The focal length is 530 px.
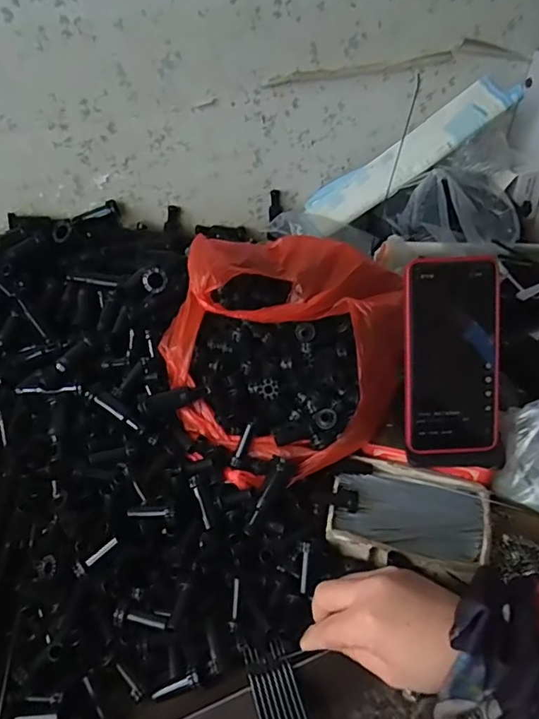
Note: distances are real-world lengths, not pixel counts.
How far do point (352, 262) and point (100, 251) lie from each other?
0.904ft

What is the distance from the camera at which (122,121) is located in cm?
60.6

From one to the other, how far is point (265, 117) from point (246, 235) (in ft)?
0.497

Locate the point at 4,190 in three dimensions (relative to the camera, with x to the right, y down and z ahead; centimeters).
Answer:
(-30.3, -19.4, 61.0)

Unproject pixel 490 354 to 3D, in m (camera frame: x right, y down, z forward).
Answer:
(0.187, -0.004, 0.449)

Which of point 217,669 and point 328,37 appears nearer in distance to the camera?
point 217,669

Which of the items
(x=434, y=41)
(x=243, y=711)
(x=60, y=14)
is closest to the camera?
(x=243, y=711)

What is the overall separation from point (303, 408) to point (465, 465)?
149 millimetres

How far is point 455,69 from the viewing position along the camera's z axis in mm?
708

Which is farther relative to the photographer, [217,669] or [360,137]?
[360,137]

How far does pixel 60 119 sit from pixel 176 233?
0.190m

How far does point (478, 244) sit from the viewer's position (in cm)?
66.2

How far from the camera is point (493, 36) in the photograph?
0.697 m

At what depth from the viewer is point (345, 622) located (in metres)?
0.331

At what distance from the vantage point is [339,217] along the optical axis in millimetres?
716

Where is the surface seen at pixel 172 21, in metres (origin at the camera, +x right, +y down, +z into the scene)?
(-0.102, -0.355, 0.559)

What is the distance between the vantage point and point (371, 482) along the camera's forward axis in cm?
46.4

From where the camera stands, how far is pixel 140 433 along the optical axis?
45.3 centimetres

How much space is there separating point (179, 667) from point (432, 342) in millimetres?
317

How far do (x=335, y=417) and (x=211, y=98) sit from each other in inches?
16.08

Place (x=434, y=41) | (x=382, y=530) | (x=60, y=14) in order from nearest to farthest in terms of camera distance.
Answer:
(x=382, y=530) → (x=60, y=14) → (x=434, y=41)

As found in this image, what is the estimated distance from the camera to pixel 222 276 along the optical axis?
0.460 meters
